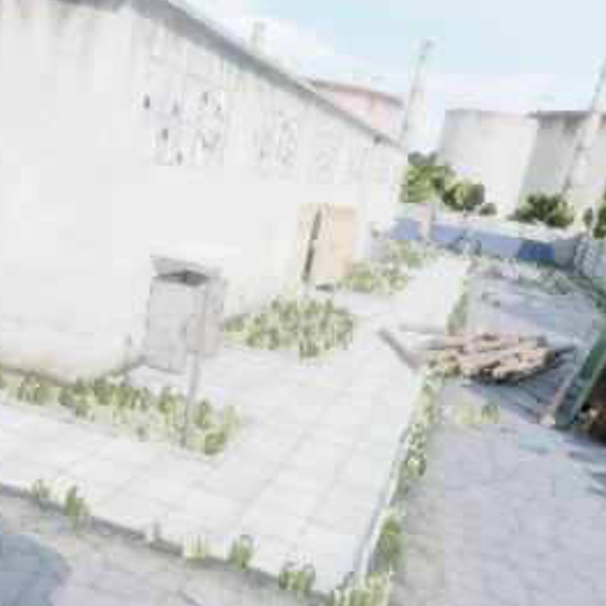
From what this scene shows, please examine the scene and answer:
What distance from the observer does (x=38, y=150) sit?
1508 centimetres

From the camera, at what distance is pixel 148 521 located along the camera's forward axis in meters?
10.4

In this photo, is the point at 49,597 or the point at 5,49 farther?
the point at 5,49

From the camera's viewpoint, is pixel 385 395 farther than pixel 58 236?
Yes

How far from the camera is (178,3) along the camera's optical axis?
15.8 m

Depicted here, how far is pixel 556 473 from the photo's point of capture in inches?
651

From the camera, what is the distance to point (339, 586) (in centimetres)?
919

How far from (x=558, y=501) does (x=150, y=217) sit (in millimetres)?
10620

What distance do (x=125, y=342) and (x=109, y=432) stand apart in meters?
4.14

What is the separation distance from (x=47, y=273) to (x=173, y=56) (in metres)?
5.54

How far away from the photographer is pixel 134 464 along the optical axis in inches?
488

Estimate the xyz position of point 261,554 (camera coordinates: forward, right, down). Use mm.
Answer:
(10235, -609, 3625)

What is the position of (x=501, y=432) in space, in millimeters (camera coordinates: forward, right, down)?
(18877, 4746, 3289)

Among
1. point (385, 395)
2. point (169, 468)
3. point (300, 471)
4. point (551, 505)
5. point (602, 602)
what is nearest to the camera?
point (602, 602)

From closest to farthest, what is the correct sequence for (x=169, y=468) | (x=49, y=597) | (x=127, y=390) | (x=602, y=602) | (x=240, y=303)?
(x=49, y=597), (x=602, y=602), (x=169, y=468), (x=127, y=390), (x=240, y=303)

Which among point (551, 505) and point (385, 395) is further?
point (385, 395)

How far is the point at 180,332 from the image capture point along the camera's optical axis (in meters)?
18.1

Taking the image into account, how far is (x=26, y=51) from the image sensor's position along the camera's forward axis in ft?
48.8

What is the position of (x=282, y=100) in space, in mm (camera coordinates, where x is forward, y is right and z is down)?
(25842, -912, -6461)

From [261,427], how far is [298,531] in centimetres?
462

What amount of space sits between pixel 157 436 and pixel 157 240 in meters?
5.84

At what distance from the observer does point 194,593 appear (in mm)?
8735

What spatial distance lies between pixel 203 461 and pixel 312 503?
2163 millimetres
